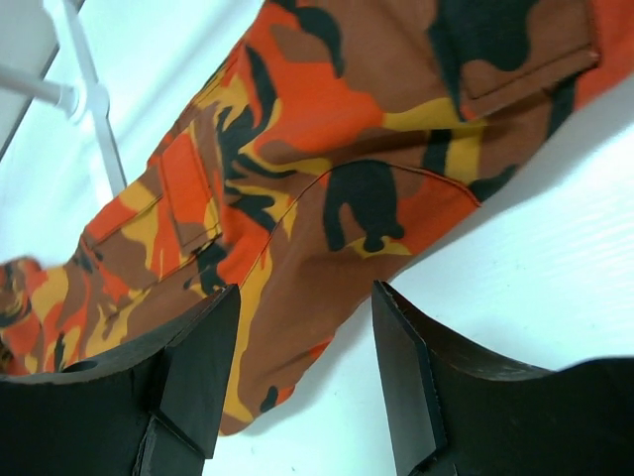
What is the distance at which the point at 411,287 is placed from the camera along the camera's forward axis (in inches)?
9.19

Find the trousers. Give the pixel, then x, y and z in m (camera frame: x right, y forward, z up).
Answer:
[327,129], at (0.004, 0.186, 0.053)

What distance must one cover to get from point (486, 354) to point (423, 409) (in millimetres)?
17

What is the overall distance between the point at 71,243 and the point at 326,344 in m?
0.455

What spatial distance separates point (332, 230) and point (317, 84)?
8.1 centimetres

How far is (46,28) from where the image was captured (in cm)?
55.2

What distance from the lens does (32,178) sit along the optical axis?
633 millimetres

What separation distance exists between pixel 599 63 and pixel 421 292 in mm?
137

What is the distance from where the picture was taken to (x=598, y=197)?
177 mm

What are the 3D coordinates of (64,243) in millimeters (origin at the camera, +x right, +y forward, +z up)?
(-360, 549, -4)

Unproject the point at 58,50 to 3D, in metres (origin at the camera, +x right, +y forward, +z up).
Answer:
(-0.388, 0.577, 0.284)

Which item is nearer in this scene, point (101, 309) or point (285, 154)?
point (285, 154)

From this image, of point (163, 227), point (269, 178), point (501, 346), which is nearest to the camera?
point (501, 346)

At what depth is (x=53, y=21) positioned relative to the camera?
51.0cm

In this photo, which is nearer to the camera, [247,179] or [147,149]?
[247,179]

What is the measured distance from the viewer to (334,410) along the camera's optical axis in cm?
26.7

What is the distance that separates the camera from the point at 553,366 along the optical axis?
0.188 m

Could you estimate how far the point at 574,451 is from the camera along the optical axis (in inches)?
1.48
